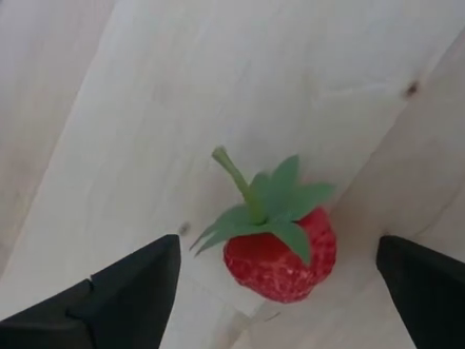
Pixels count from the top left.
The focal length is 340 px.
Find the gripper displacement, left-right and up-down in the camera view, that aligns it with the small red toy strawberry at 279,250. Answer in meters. Left: 0.003 m, up: 0.010 m
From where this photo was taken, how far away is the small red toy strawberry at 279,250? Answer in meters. Around 0.091 m
